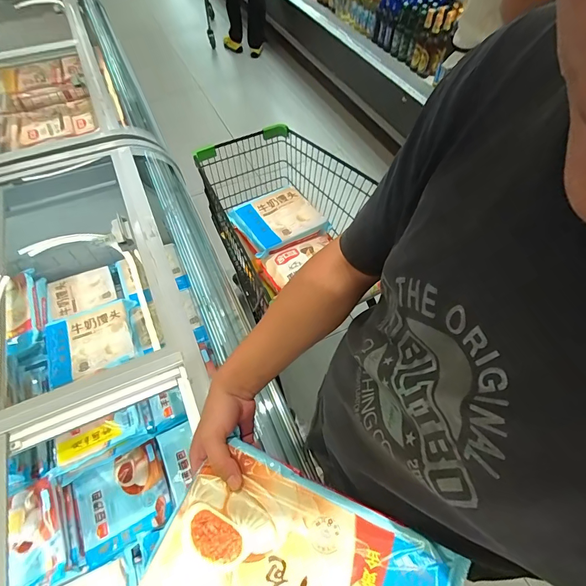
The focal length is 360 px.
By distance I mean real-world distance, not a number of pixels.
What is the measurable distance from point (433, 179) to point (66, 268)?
129.0cm

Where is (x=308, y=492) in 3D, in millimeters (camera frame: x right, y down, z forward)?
(17, 220, 392)

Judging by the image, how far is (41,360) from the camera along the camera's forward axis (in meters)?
1.024

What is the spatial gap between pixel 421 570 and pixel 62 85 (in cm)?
227.1

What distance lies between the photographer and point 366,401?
0.372 metres

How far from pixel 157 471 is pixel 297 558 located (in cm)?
65.8

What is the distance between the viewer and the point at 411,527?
14.10 inches

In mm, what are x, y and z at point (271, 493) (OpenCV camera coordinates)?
(-24, 223, 396)

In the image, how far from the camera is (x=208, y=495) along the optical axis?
0.401 metres

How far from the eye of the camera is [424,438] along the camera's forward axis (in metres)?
0.288

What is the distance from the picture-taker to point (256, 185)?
1446mm

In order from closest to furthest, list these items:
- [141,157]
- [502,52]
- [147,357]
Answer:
[502,52] → [147,357] → [141,157]

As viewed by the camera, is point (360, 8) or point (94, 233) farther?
point (360, 8)

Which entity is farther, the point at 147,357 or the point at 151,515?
the point at 151,515

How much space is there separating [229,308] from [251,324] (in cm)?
17.4

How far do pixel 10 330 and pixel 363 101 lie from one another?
6.795 ft

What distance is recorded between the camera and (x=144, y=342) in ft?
3.591

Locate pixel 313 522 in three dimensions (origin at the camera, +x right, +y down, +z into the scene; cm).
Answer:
(2.1, 24.3, 37.8)

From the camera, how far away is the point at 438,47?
191.3 cm

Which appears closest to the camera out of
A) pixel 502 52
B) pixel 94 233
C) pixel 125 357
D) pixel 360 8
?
pixel 502 52

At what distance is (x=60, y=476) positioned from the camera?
0.827m

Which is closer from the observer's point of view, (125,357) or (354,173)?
(125,357)

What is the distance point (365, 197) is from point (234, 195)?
0.559m
